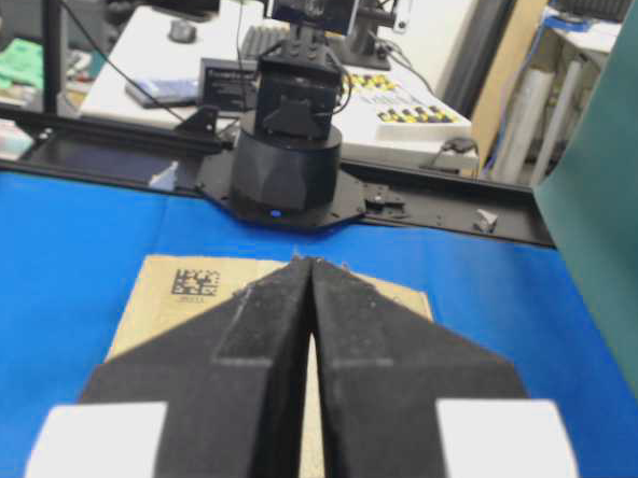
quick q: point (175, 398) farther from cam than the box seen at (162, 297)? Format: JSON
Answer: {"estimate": false}
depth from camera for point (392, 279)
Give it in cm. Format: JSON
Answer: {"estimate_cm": 74.4}
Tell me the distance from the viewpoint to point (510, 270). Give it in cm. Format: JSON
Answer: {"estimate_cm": 80.4}
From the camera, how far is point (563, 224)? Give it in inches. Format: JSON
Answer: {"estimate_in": 35.0}
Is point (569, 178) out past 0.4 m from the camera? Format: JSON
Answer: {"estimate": true}
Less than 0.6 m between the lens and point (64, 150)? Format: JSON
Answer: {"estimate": false}
